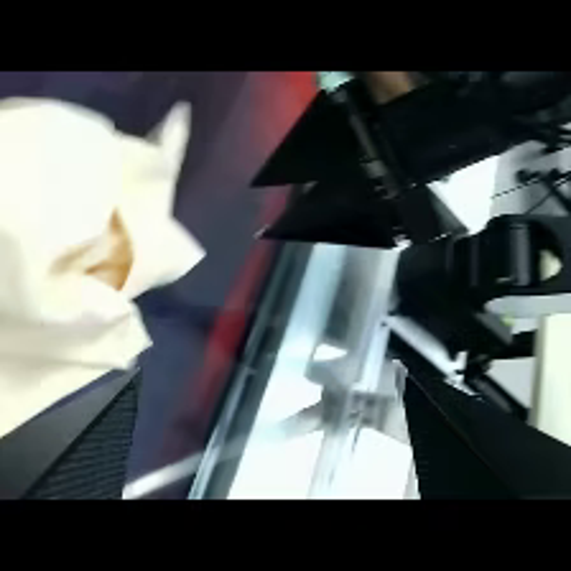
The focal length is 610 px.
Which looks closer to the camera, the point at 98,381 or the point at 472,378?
the point at 98,381

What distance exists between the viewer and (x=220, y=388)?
1.801 feet

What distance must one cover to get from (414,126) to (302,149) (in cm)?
7.6

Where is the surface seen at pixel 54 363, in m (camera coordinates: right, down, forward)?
(-0.153, 0.049, 0.444)

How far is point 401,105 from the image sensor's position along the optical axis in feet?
1.117

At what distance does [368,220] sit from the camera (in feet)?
1.258

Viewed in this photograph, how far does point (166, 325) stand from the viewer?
526 millimetres

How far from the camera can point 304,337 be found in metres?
0.603

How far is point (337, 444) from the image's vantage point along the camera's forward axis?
58.9 centimetres

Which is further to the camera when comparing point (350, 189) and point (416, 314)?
point (416, 314)

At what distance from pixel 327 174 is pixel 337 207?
0.022 metres

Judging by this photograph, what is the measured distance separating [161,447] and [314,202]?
241mm

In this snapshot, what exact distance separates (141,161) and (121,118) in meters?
0.049

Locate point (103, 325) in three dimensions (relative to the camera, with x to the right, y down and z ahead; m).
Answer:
(-0.122, 0.022, 0.457)

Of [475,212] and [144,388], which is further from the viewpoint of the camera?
[475,212]

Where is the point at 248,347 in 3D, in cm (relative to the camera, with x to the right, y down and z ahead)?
(-1.6, 4.9, 57.6)

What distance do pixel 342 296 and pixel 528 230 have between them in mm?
195

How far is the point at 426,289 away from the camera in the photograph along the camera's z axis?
65.1cm

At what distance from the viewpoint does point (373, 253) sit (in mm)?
704

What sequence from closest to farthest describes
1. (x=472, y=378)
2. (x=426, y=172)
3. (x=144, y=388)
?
(x=426, y=172) < (x=144, y=388) < (x=472, y=378)

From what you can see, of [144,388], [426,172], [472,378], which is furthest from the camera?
[472,378]

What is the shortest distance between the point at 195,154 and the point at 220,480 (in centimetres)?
30.3

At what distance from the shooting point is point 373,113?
0.351 meters
